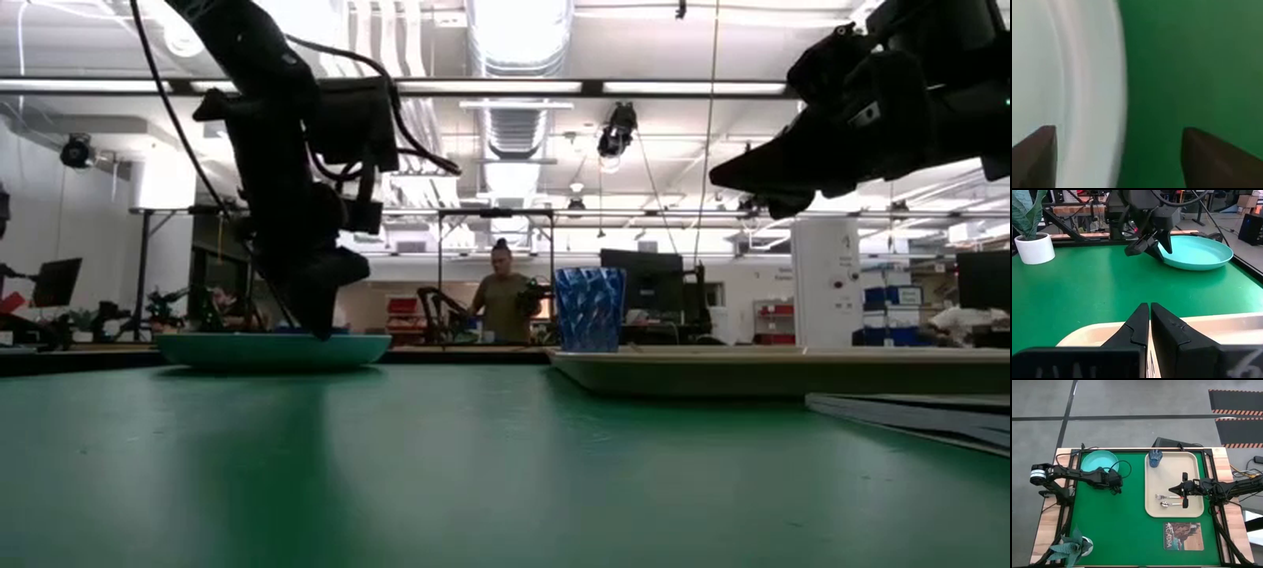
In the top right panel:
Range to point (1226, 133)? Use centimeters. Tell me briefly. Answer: The depth of point (1226, 133) is 14.7 cm.
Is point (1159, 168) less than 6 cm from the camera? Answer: Nope.
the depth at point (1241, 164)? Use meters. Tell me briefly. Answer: From the viewpoint of this photo, point (1241, 164) is 0.085 m away.
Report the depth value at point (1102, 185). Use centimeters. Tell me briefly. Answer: Point (1102, 185) lies at roughly 14.0 cm from the camera.
